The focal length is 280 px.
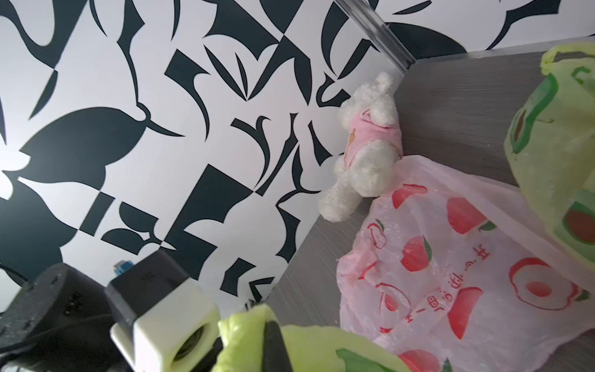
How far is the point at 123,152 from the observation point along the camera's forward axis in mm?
559

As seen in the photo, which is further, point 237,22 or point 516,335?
point 237,22

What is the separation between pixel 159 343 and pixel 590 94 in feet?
1.02

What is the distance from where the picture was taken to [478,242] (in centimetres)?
36.9

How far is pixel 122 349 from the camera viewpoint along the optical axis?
0.12 m

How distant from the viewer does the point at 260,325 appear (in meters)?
0.09

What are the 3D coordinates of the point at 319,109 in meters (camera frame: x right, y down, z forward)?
(0.051, -0.182, 0.708)

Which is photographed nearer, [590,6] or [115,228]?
[590,6]

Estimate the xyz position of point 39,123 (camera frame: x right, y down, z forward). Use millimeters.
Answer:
(-500, -113, 486)

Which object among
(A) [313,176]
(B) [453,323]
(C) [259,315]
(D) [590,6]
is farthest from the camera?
(A) [313,176]

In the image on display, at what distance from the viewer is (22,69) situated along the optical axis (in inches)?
17.93

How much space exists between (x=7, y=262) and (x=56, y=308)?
58.6 cm

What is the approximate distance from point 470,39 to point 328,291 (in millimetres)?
533

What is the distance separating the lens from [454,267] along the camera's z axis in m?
0.38

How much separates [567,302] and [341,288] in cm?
28.4

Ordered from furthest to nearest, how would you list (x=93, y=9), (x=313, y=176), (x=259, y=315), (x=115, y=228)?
(x=313, y=176), (x=115, y=228), (x=93, y=9), (x=259, y=315)

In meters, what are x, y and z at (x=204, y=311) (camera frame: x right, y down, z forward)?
(-0.042, 0.052, 0.123)

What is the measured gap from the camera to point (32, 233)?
0.53 m

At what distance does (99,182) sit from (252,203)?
0.34 meters

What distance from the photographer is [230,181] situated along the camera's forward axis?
0.67 meters

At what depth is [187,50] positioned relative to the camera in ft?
1.82

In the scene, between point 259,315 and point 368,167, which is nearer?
point 259,315

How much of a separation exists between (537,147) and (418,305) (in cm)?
24.5
